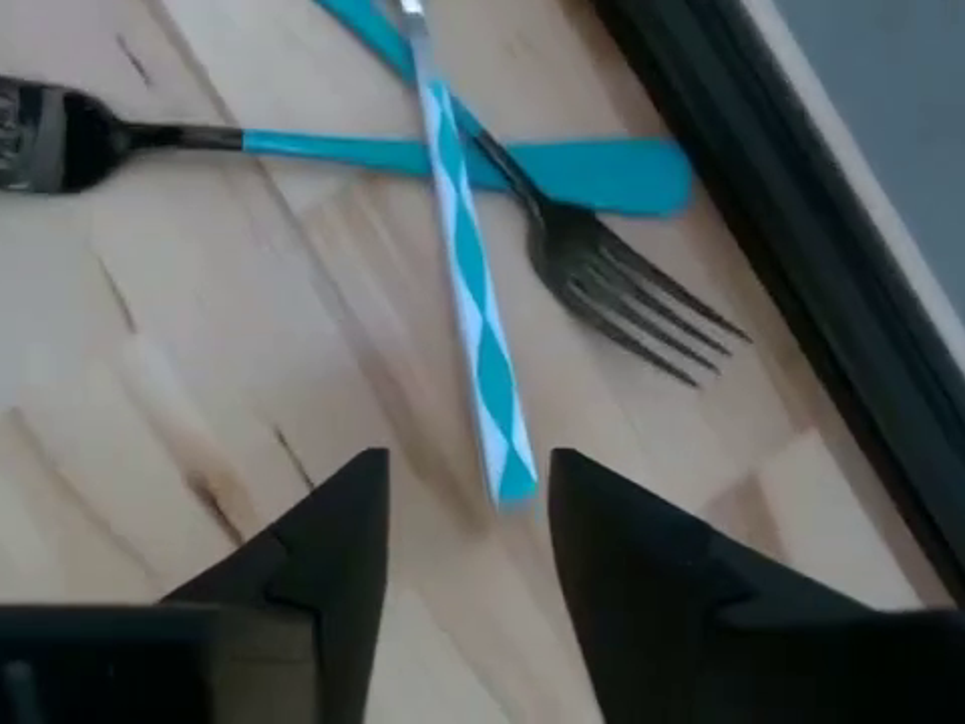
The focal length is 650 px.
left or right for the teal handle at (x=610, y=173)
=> right
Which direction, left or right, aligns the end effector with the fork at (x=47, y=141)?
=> left
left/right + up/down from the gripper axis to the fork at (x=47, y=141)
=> 9.4 centimetres to the left, 5.1 centimetres up
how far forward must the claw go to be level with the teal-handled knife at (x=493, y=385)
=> 4.0 centimetres
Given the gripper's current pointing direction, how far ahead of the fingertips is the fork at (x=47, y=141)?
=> 6.0 centimetres
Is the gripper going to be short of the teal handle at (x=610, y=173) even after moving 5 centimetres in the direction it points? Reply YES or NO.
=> YES
